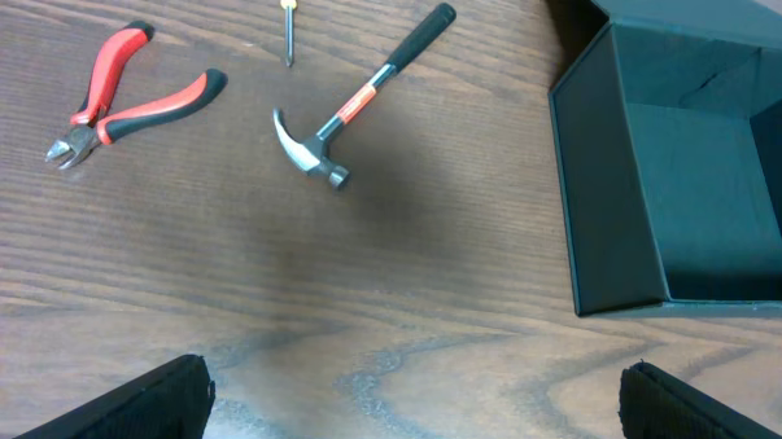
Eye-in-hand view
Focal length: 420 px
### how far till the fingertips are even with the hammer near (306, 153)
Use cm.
Still 19.4 cm.

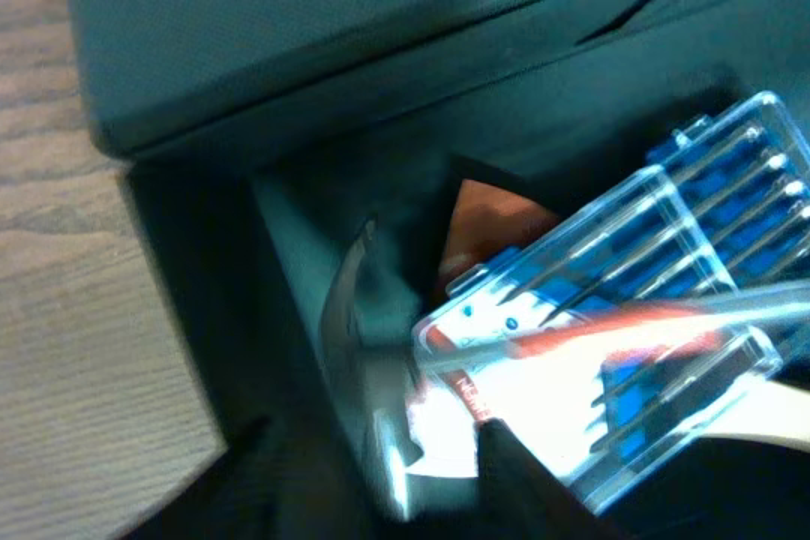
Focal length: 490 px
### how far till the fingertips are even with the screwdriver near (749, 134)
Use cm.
Still 7.7 cm.

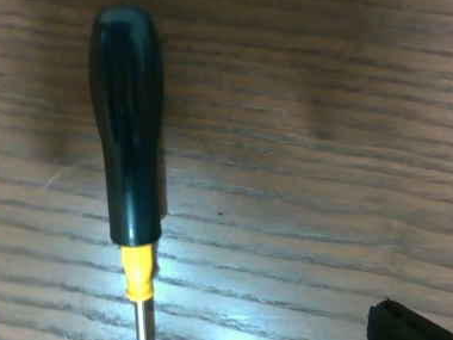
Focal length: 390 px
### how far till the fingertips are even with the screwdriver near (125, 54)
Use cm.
Still 4.7 cm.

